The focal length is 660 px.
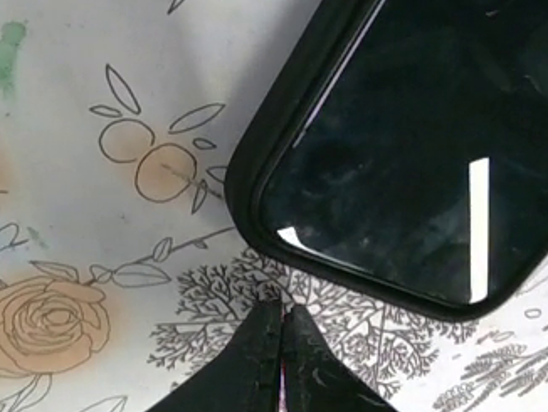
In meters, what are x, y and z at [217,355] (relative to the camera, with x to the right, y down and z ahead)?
(-0.009, 0.025, 0.107)

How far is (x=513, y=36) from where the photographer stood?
12.7cm

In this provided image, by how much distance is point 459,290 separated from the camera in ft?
0.514

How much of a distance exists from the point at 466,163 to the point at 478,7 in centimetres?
3.3

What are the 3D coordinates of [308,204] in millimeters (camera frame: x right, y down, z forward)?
(7, 0, 134)

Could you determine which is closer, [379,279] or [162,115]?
[162,115]

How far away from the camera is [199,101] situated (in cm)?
12.3

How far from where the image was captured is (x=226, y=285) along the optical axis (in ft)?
0.476

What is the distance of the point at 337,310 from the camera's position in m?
0.158

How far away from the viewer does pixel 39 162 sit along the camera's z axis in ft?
0.393

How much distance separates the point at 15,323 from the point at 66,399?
25mm

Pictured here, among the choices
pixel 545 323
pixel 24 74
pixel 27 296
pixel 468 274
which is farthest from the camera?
pixel 545 323

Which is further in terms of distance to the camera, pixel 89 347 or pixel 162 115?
pixel 89 347

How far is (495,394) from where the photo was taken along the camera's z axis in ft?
0.632

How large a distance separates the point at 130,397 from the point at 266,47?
0.087 metres

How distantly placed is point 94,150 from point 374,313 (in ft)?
0.260

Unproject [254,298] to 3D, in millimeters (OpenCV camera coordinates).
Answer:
(-4, 21, 150)

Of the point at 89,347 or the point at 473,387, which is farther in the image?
the point at 473,387

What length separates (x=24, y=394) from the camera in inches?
5.68

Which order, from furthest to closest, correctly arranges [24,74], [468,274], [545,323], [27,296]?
[545,323], [468,274], [27,296], [24,74]

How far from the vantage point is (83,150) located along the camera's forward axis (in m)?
0.121

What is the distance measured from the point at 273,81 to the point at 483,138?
0.046 meters
